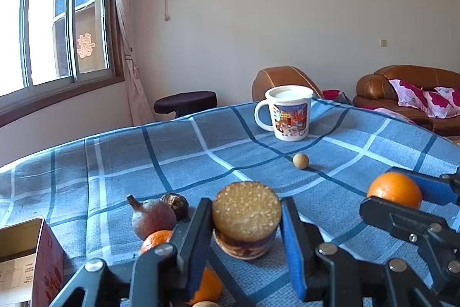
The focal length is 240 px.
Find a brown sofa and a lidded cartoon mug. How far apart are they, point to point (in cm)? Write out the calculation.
Brown sofa: pixel (427, 80), depth ≈ 217.1 cm
Lidded cartoon mug: pixel (288, 112), depth ≈ 45.5 cm
Gap in the image plane ≈ 222.6 cm
Depth gap = 217.1 − 45.5 = 171.6 cm
Total distance = √(gap in the image plane² + depth gap²) = √(222.6² + 171.6²) = 281.1 cm
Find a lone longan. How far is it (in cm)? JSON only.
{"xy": [299, 160], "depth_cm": 36.8}
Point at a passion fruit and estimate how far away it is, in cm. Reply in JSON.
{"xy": [154, 216], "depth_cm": 21.7}
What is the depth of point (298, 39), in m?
2.35
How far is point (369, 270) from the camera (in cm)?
6.8
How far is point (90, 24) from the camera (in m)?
1.66
